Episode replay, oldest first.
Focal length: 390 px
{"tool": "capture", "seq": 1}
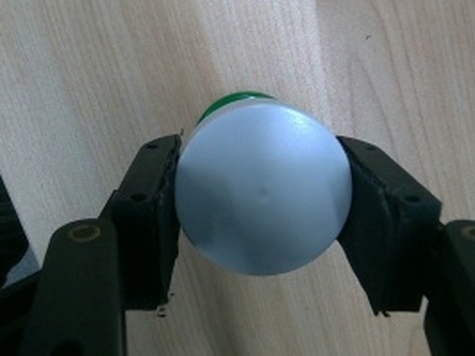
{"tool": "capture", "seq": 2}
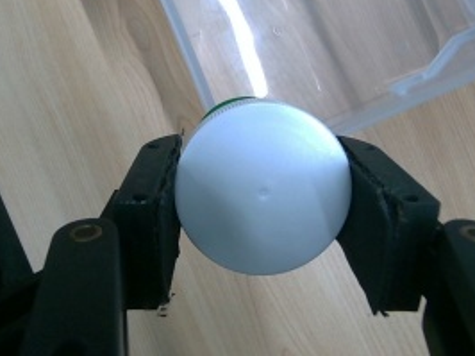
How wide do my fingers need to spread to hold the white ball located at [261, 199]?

39 mm

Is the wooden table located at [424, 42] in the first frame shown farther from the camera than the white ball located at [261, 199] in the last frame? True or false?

true

